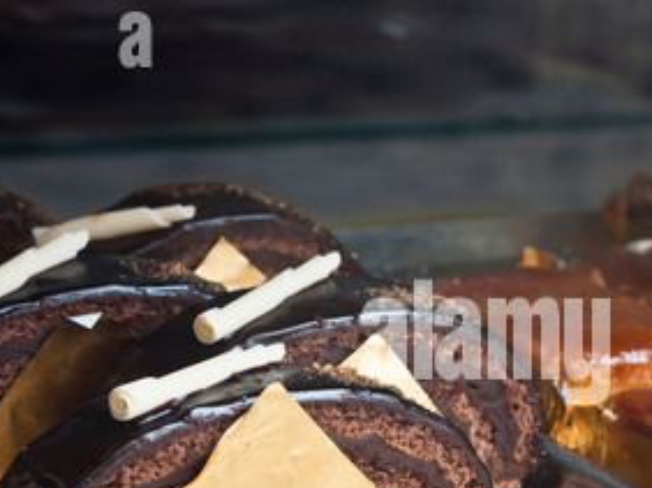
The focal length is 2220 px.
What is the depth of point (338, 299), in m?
0.50
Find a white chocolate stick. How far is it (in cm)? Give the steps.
Position in the image: (188, 380)
Edges: (109, 408), (285, 348)
Span in the image = √((285 - 109)² + (408 - 348)²) = 186 px
Actual span ≈ 3.8 cm
Depth = focal length · actual span / span in the image = 2220 · 3.8 / 186 = 45.4 cm
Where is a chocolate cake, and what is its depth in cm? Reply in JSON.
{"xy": [174, 442], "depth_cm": 45.1}
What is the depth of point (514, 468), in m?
0.54
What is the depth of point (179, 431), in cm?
45.0
